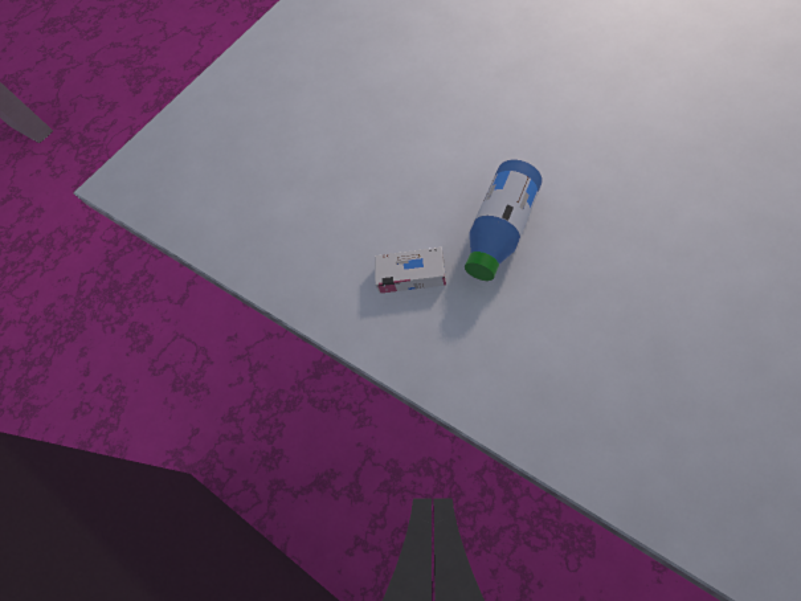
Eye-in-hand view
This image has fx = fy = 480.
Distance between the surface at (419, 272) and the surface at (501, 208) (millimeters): 98
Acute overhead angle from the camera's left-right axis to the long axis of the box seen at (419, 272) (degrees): 2
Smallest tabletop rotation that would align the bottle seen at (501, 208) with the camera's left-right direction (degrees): 66
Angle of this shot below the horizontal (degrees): 61
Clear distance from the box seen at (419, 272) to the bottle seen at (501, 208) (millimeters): 20
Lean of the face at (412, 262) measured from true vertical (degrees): 90
